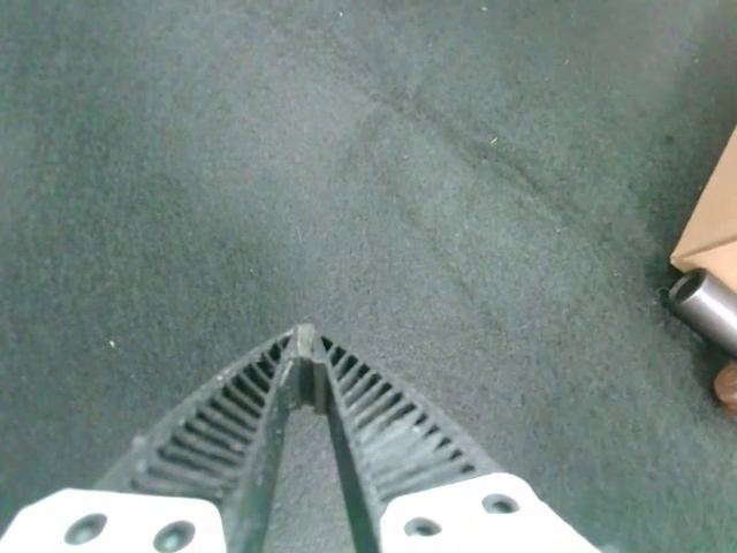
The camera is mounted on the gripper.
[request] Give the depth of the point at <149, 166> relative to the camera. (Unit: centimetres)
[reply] Around 19.2 centimetres
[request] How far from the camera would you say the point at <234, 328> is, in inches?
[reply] Around 7.0 inches
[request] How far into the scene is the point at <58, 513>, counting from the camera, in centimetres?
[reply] Around 7.4 centimetres
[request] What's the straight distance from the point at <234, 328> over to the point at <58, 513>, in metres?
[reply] Around 0.104 metres
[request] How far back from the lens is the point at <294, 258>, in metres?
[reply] Around 0.189 metres
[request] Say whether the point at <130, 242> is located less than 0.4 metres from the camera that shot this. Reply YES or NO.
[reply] YES
